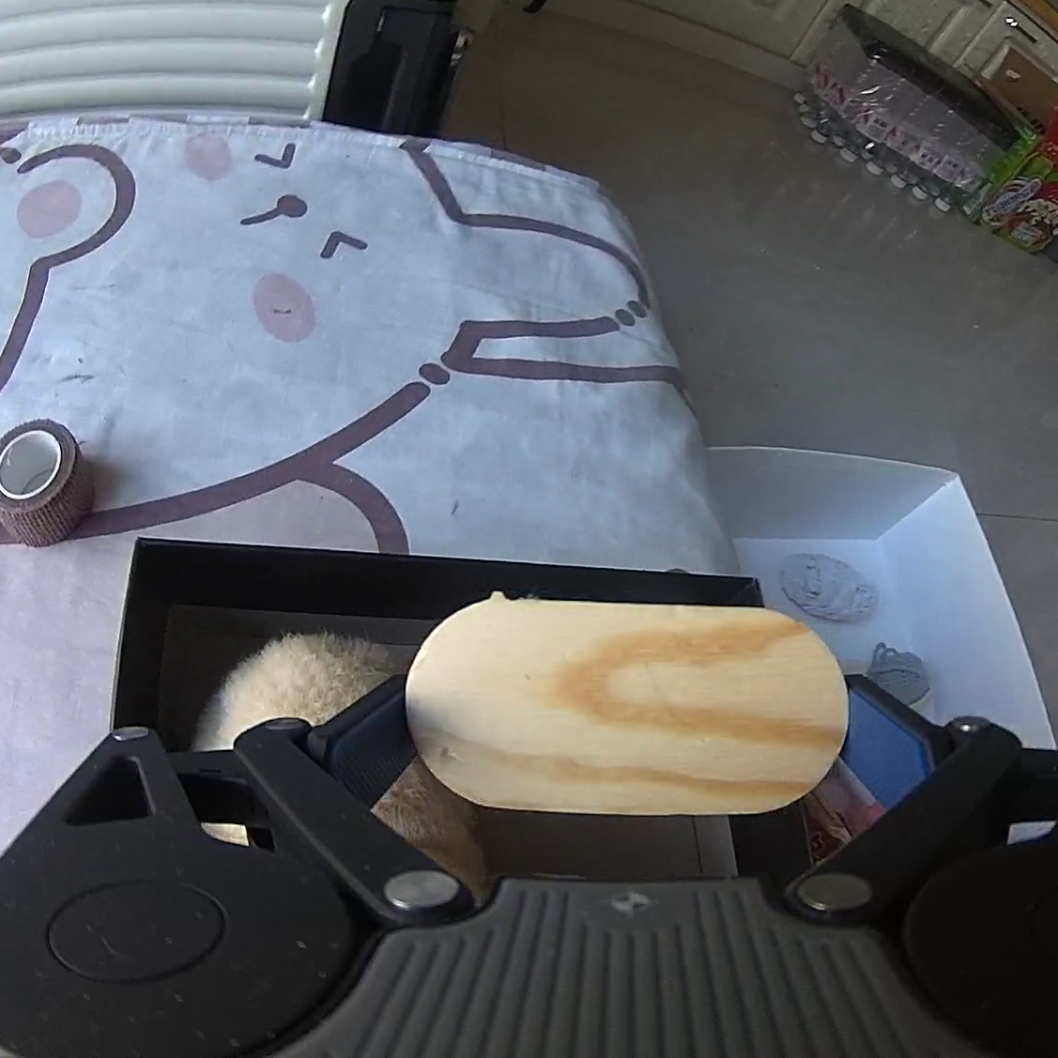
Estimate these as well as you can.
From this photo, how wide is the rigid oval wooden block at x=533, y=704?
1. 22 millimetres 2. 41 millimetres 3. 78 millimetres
2
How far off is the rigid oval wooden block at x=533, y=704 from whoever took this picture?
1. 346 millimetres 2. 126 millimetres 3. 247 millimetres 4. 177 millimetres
2
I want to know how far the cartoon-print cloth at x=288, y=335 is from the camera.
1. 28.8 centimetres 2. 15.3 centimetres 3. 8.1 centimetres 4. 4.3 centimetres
1
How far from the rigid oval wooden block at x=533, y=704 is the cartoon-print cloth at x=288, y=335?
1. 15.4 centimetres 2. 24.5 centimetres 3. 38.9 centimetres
2
